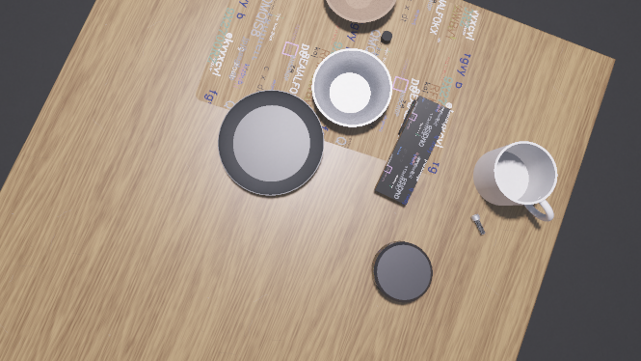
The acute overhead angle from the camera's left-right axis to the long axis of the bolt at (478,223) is 67 deg.
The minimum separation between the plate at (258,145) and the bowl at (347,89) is 12mm.
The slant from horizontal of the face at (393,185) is 11 deg.
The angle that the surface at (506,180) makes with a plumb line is 90 deg.
